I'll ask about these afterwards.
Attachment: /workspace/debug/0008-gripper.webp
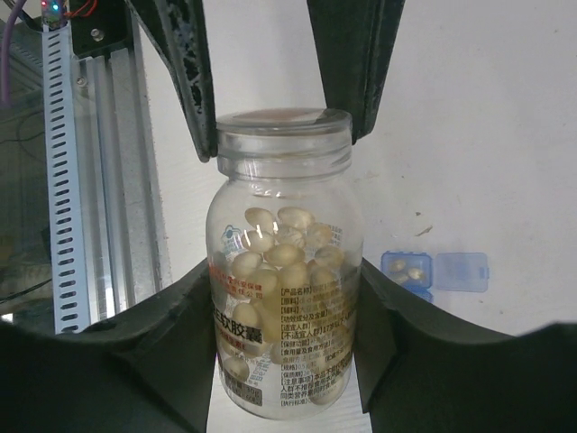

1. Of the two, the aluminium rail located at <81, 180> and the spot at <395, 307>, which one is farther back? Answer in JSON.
{"answer": "aluminium rail located at <81, 180>"}
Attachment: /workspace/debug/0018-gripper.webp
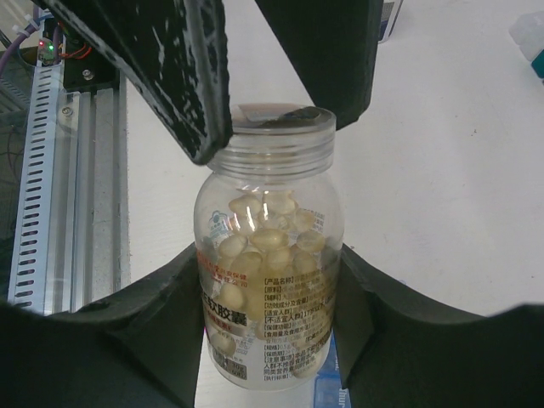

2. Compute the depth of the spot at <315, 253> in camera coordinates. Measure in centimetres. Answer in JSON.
{"answer_cm": 9.8}
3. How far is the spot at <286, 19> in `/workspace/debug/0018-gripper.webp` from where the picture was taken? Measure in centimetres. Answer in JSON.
{"answer_cm": 11.7}
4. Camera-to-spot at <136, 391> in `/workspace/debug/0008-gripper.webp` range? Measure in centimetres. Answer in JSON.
{"answer_cm": 6.2}
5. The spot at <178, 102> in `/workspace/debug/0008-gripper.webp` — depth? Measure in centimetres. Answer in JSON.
{"answer_cm": 36.4}
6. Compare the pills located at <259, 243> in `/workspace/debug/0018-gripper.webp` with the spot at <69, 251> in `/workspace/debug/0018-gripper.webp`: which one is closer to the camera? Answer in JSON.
{"answer": "pills located at <259, 243> in `/workspace/debug/0018-gripper.webp`"}
